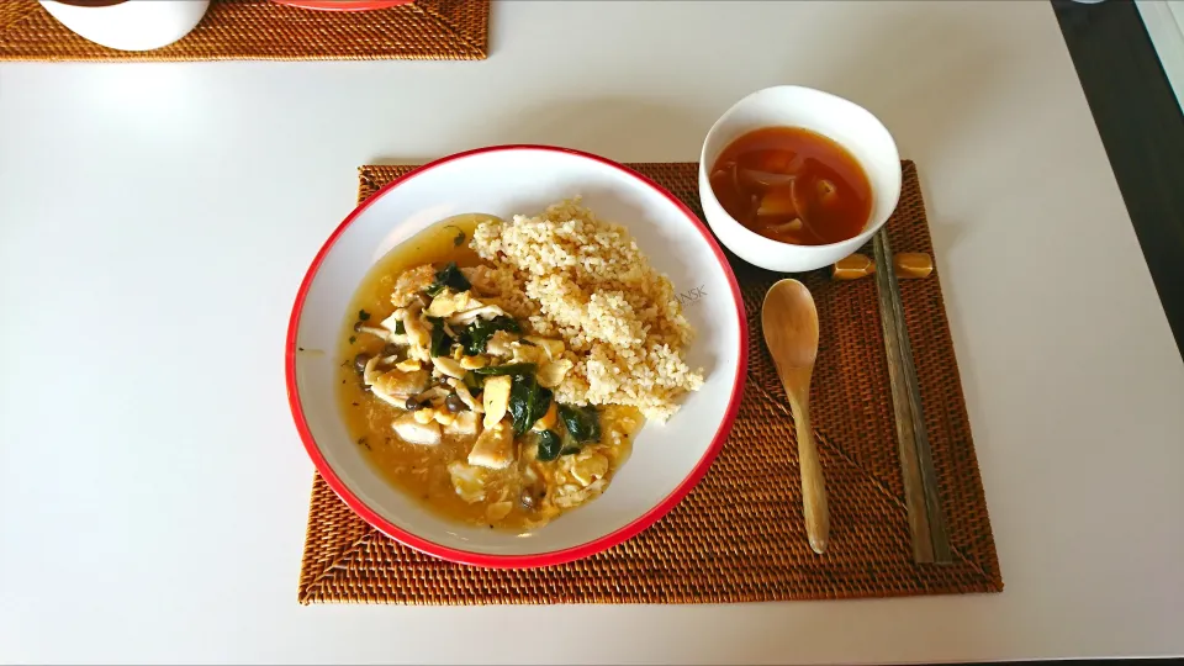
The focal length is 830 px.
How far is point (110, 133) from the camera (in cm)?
59.8
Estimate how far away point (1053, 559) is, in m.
0.484
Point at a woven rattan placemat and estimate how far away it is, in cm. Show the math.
Location: (744, 477)
Endpoints: (300, 596), (961, 413)
Size in pixels = sqrt((961 - 300)^2 + (596 - 413)^2) = 686 px
True size ≈ 40.0 cm
Distance from the camera = focal length * true size / size in pixels = 830 * 40.0 / 686 = 48.4 cm
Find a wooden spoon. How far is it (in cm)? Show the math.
Location: (796, 379)
Endpoints: (783, 280), (820, 551)
Size in pixels = sqrt((820 - 783)^2 + (551 - 280)^2) = 274 px
True size ≈ 17.0 cm
Distance from the camera = focal length * true size / size in pixels = 830 * 17.0 / 274 = 51.5 cm
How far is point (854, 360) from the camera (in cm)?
52.2
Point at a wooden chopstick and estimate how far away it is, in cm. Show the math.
Location: (909, 419)
Endpoints: (879, 232), (934, 560)
Size in pixels = sqrt((934 - 879)^2 + (560 - 232)^2) = 333 px
True size ≈ 19.7 cm
Distance from the camera = focal length * true size / size in pixels = 830 * 19.7 / 333 = 49.1 cm
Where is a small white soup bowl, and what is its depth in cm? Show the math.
Location: (815, 120)
Endpoints: (712, 226), (879, 122)
Size in pixels = sqrt((879 - 712)^2 + (226 - 122)^2) = 197 px
True size ≈ 12.3 cm
Distance from the camera = focal length * true size / size in pixels = 830 * 12.3 / 197 = 51.8 cm
